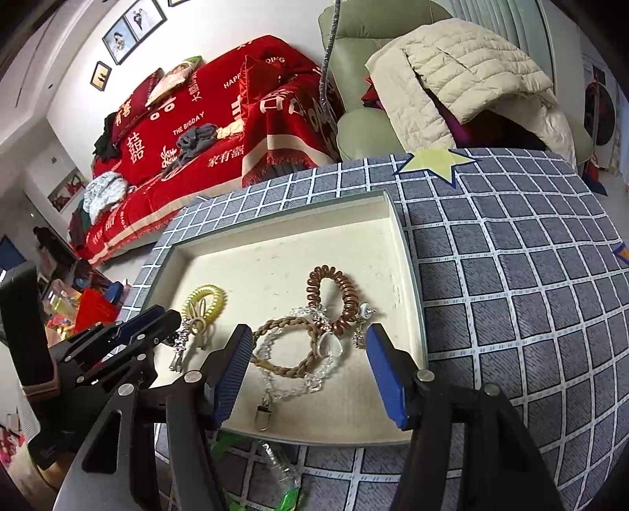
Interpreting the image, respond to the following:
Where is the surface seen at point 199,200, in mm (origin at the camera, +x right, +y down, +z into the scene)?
(-231, -146, 466)

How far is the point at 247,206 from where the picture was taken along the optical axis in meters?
0.358

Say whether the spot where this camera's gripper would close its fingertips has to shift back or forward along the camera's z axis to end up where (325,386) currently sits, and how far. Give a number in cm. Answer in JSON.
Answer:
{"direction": "forward", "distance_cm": 3.0}

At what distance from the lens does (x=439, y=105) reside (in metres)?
0.380

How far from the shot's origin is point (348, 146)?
54.6cm

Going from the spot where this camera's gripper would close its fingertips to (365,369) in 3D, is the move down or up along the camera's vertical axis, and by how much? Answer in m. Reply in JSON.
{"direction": "down", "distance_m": 0.035}

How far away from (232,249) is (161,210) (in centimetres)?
115.3

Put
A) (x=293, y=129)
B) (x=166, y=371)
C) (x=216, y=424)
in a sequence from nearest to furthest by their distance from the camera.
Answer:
(x=216, y=424) < (x=166, y=371) < (x=293, y=129)

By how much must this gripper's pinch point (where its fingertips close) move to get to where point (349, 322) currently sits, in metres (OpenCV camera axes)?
(0.030, 0.003, 0.044)

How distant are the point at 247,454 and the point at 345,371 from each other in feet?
0.337

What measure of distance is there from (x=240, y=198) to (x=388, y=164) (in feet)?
0.792

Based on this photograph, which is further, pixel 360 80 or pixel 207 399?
pixel 360 80

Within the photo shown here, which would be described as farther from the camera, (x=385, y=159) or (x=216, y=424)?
(x=385, y=159)

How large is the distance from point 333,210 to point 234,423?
219 mm

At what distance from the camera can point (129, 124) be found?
1.273 meters

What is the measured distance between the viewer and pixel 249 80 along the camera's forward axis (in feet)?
2.484

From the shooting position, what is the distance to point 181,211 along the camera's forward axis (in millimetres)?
455

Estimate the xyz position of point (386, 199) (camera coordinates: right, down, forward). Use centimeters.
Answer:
(7.6, -6.7, 22.0)

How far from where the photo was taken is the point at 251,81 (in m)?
0.770

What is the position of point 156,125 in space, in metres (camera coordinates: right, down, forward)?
(-1.140, -1.081, 1.319)

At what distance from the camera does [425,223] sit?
22.0 cm

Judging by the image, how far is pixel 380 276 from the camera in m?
0.202

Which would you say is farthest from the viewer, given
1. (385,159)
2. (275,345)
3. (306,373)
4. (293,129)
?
(293,129)

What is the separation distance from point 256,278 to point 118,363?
0.162m

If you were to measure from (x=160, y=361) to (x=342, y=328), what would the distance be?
0.685 ft

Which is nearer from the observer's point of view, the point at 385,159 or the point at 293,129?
the point at 385,159

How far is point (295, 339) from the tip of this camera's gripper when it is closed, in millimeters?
66
